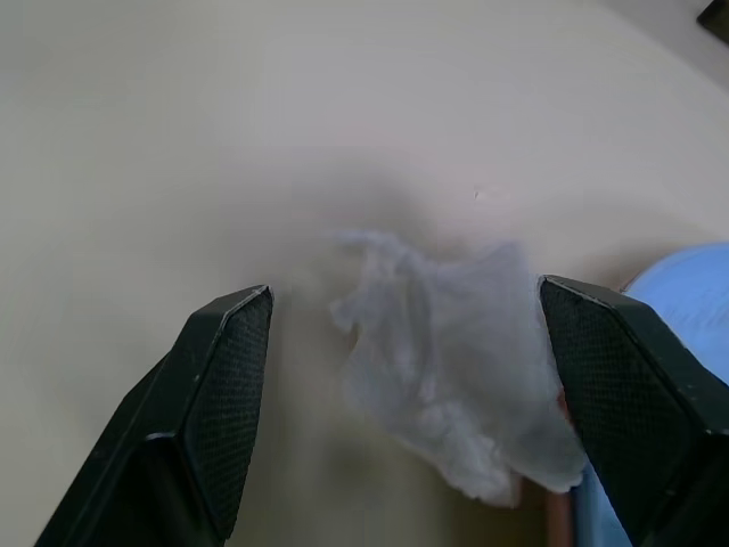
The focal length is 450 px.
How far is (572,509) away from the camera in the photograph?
82mm

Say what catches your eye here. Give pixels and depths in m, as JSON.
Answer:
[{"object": "crumpled white tissue", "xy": [450, 352], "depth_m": 0.097}]

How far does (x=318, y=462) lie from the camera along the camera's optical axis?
0.098 m

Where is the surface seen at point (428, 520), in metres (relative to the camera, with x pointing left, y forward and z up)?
(-0.014, 0.095, -0.053)

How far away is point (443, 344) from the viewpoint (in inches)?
3.84

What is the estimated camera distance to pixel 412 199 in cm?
14.5

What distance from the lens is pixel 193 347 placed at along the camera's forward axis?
2.66 inches

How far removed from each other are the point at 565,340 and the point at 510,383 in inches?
0.55

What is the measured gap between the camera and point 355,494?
96 mm

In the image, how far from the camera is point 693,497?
0.058 m

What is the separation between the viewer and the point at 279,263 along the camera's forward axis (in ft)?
0.392

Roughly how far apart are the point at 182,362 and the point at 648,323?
0.234ft

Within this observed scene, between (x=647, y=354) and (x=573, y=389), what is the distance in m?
0.020

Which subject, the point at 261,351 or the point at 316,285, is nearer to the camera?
the point at 261,351

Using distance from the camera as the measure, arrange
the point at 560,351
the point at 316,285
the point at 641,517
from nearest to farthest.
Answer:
the point at 641,517, the point at 560,351, the point at 316,285

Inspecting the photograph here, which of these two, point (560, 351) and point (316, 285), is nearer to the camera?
point (560, 351)

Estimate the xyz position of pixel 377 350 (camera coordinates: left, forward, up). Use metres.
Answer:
(-0.004, 0.100, -0.017)

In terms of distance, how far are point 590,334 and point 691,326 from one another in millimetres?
83
